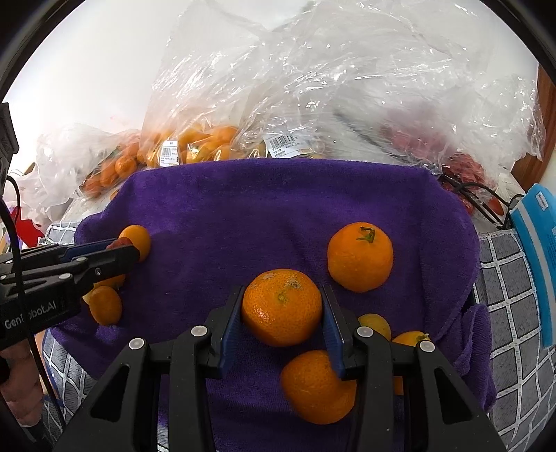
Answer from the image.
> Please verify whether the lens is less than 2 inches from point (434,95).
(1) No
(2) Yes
(1)
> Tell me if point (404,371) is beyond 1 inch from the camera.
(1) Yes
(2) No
(1)
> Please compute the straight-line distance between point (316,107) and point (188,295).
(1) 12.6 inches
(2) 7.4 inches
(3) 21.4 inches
(2)
